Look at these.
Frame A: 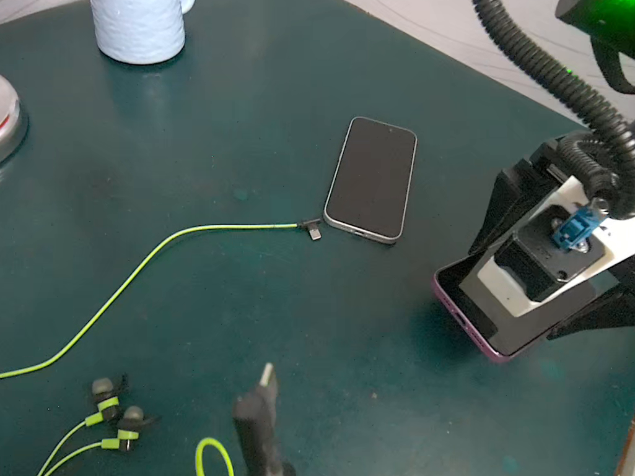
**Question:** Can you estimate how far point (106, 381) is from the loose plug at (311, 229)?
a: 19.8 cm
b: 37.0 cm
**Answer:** a

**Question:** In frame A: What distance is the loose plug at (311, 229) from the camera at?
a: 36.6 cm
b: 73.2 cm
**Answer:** a

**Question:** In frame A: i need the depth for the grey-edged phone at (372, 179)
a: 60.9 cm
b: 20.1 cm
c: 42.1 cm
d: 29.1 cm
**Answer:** c

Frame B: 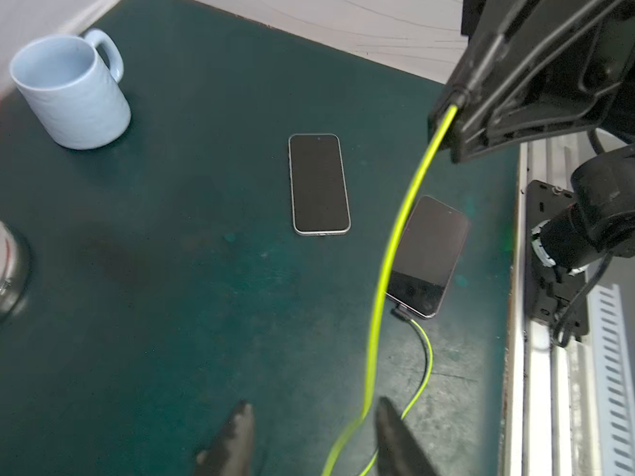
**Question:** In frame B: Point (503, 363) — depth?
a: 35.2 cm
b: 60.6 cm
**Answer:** a

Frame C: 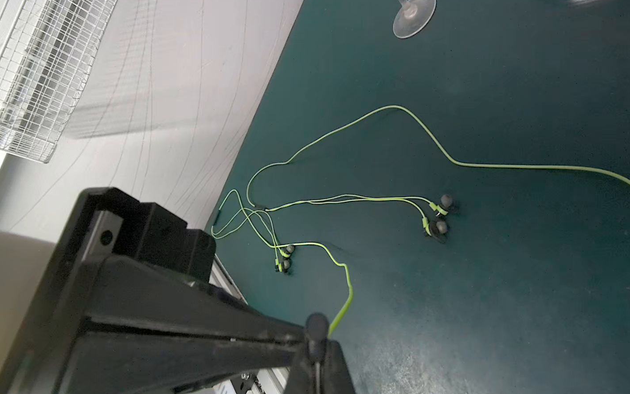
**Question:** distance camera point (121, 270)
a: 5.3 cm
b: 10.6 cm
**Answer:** b

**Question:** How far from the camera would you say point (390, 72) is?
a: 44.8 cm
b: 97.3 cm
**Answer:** a

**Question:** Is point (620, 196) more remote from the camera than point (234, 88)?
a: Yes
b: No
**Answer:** b

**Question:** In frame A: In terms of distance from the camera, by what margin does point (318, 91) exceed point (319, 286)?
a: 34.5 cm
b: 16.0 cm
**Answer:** b

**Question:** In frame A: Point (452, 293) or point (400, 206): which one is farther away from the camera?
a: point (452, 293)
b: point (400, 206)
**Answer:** b

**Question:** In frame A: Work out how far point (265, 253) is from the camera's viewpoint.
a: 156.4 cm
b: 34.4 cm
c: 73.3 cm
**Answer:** b

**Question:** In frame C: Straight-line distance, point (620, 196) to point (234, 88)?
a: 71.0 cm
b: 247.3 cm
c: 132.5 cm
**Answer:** a

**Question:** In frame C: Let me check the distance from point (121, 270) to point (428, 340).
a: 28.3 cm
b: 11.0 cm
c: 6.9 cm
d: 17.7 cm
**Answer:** a

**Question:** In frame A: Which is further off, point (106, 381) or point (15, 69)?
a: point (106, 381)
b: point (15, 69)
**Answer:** b

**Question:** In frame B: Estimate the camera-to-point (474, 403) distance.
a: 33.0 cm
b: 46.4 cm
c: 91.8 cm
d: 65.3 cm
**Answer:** a

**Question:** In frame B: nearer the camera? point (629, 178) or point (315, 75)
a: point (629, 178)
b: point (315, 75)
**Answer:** a

